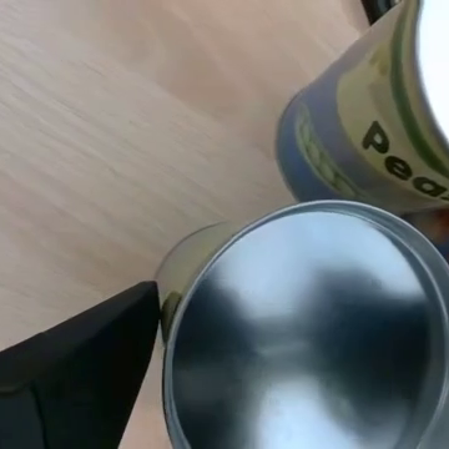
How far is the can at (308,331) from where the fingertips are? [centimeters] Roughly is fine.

approximately 2 centimeters

